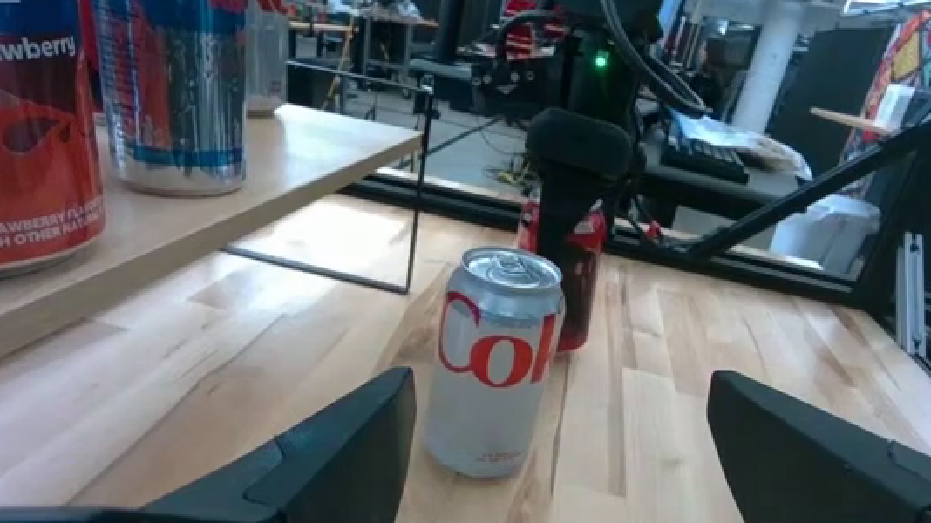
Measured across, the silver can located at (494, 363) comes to 6 centimetres.
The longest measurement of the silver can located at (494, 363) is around 13 centimetres.
